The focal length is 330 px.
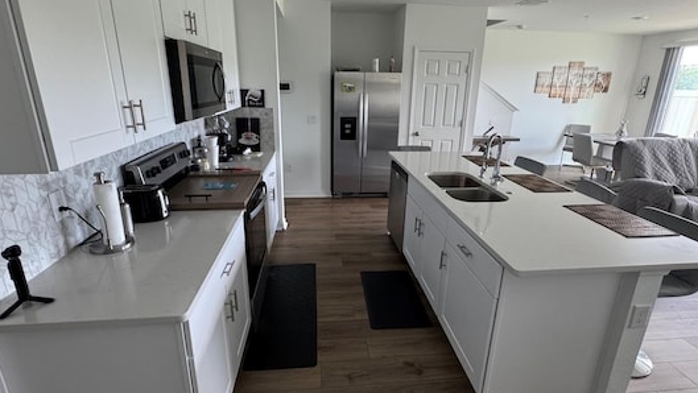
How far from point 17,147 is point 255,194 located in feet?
4.26

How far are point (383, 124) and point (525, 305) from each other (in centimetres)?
338

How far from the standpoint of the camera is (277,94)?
133 inches

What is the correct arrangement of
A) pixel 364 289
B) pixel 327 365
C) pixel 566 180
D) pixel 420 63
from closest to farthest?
pixel 327 365 < pixel 364 289 < pixel 420 63 < pixel 566 180

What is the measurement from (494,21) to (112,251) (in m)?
5.78

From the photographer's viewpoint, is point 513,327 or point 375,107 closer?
point 513,327

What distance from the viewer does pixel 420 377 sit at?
6.21 feet

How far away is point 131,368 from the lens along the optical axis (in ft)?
3.63

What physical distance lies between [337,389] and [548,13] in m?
5.33

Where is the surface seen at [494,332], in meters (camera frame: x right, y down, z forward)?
(0.65, 0.61, 1.51)

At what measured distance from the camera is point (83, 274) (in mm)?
1232

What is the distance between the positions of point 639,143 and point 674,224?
239 centimetres

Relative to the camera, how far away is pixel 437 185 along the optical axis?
2498 millimetres

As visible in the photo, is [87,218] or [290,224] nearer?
[87,218]

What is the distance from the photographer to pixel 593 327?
5.03 feet

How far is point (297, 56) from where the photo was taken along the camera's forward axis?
419 cm

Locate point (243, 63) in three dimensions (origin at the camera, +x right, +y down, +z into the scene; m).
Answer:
(-1.05, -1.34, 3.25)

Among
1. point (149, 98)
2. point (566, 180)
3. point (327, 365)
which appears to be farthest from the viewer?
point (566, 180)

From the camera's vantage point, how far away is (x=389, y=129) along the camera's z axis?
4.54 metres

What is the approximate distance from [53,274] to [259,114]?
2492 mm

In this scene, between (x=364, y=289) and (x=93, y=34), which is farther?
(x=364, y=289)

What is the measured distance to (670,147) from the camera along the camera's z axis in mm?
3632

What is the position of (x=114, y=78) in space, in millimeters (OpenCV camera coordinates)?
(-871, -442, 1210)
